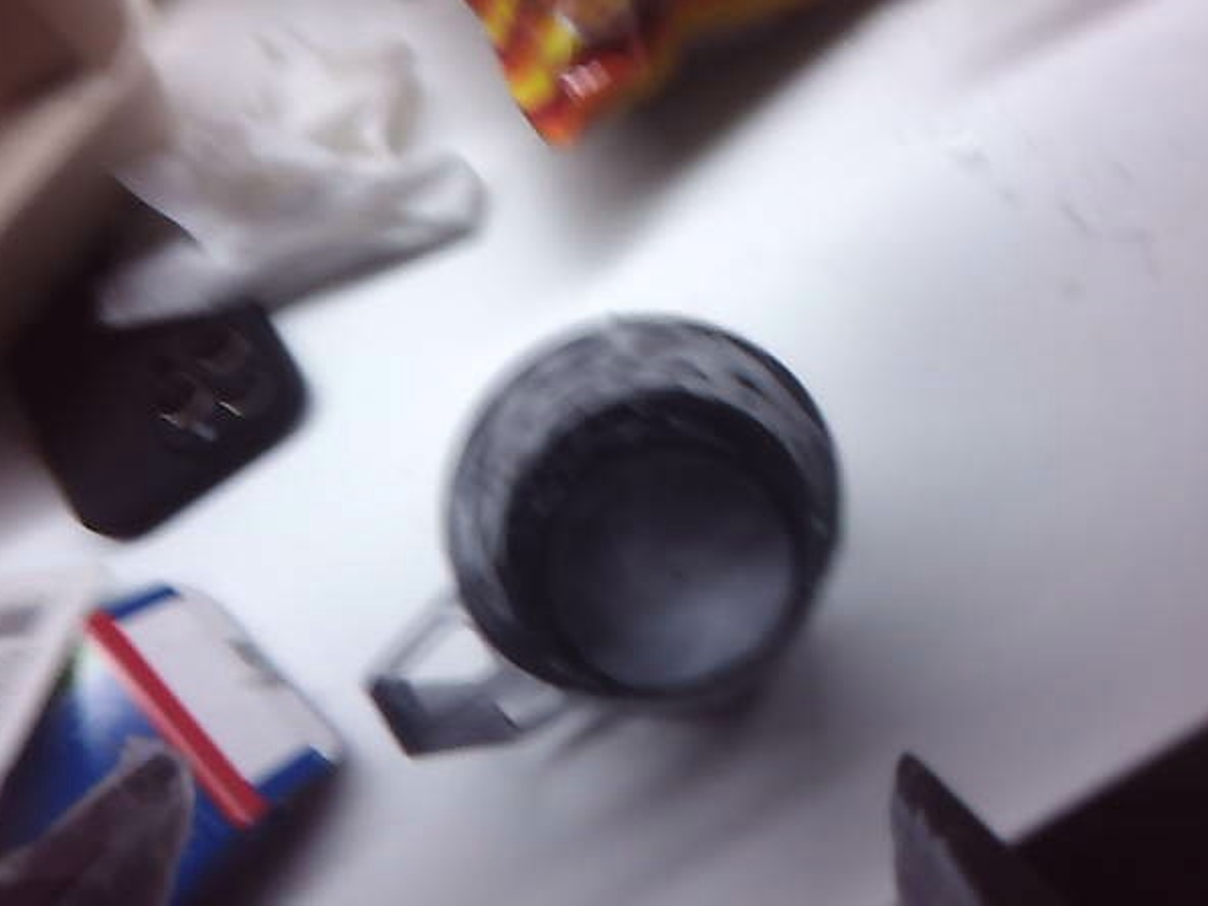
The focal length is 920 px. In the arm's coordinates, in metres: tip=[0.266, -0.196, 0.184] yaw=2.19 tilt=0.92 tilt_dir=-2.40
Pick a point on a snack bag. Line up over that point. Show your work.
Snack bag: at (589, 17)
Spot straight below the gripper: (672, 808)
Error right in the image ≈ -0.017 m
Error up in the image ≈ 0.210 m
Image right, in the arm's axes = (cos(yaw), sin(yaw)) = (cos(2.19), sin(2.19)) = (-0.580, 0.814)
Image up, in the arm's axes = (-sin(yaw), cos(yaw)) = (-0.814, -0.580)
Move = error right × image right + error up × image up = -0.017 × (-0.580, 0.814) + 0.210 × (-0.814, -0.580) = (-0.161, -0.136) m
Goal = tip + move = (0.266, -0.196) + (-0.161, -0.136) = (0.105, -0.332) m
Distance to move = √((-0.161)² + (-0.136)²) = 0.211 m
Lined up to begin with (within 0.02 m)? 0.211 ≥ 0.02, so no
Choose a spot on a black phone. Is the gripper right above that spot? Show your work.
Black phone: at (144, 415)
Spot straight below the gripper: (672, 808)
Error right in the image ≈ -0.167 m
Error up in the image ≈ 0.112 m
Image right, in the arm's axes = (cos(yaw), sin(yaw)) = (cos(2.19), sin(2.19)) = (-0.580, 0.814)
Image up, in the arm's axes = (-sin(yaw), cos(yaw)) = (-0.814, -0.580)
Move = error right × image right + error up × image up = -0.167 × (-0.580, 0.814) + 0.112 × (-0.814, -0.580) = (0.006, -0.201) m
Goal = tip + move = (0.266, -0.196) + (0.006, -0.201) = (0.272, -0.397) m
Distance to move = √(0.006² + (-0.201)²) = 0.201 m
Lined up (within 0.02 m)? 0.201 ≥ 0.02, so no
